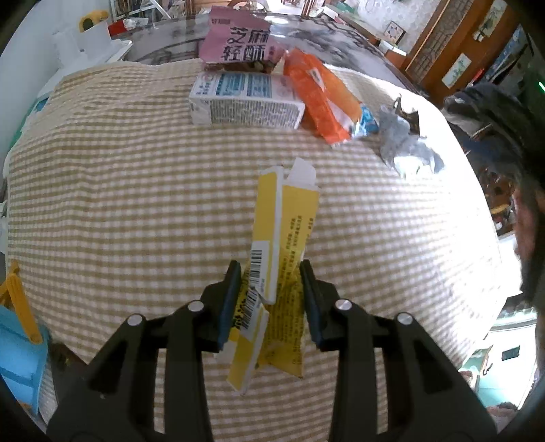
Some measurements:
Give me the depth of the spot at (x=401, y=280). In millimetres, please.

Around 164 millimetres.

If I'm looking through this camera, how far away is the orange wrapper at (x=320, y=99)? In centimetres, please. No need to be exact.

It's 16 centimetres away.

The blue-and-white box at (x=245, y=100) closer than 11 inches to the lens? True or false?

True.

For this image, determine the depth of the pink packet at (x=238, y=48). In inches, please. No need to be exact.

It's roughly 6 inches from the lens.

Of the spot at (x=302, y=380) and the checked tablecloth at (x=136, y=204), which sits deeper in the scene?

The checked tablecloth at (x=136, y=204), by depth.

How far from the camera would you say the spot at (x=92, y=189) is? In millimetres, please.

I'd estimate 148 millimetres.

